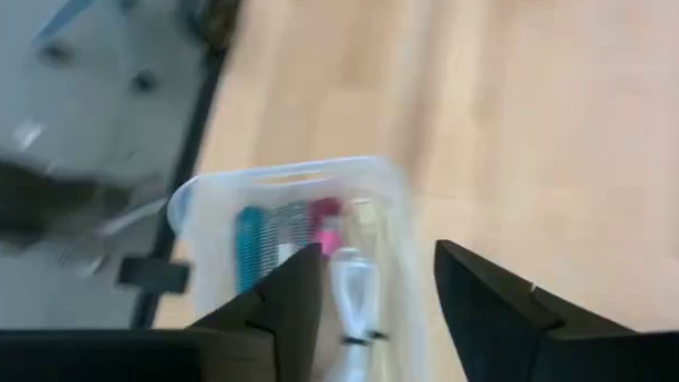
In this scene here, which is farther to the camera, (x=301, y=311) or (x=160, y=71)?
(x=160, y=71)

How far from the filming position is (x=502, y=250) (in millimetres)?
262

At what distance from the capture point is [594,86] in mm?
280

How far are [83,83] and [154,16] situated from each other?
1.164 feet

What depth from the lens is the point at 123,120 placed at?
1241 mm

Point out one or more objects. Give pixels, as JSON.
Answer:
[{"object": "pale USB cable", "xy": [351, 285]}]

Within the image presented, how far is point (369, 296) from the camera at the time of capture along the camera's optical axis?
252 mm

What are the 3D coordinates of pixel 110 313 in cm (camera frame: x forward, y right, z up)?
(108.8, -70.1, -37.6)

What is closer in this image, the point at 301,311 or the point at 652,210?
the point at 301,311

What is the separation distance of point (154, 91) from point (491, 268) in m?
1.402

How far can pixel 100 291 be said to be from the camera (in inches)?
43.59

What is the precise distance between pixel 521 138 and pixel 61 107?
1.539 m

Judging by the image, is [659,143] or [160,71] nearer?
[659,143]

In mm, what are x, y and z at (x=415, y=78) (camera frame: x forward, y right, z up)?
(298, 64, 94)

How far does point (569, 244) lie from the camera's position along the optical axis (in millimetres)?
258

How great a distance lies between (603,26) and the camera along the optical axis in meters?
0.290

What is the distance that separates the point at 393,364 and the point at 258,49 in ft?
0.926

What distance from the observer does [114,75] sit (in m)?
1.287
